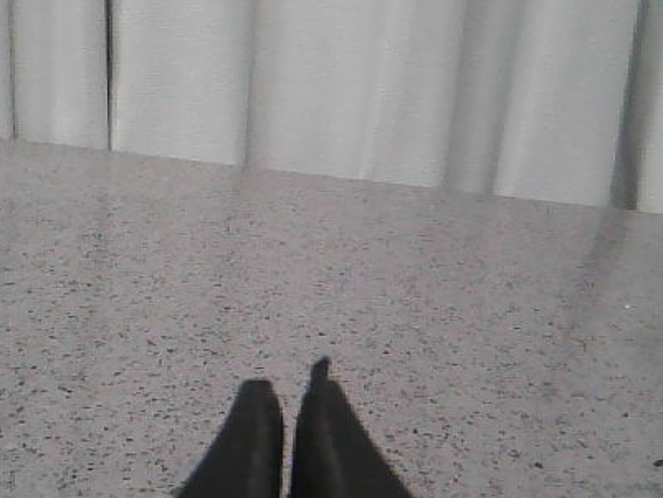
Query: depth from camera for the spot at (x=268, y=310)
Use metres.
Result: About 0.403 m from the camera.
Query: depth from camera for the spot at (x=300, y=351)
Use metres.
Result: About 0.370 m from the camera.
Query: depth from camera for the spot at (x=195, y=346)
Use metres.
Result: About 0.361 m from the camera.
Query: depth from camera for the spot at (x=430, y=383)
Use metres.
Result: About 0.360 m from the camera.
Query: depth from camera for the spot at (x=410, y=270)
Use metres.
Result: About 0.477 m from the camera.
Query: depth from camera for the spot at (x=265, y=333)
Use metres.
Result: About 0.381 m from the camera.
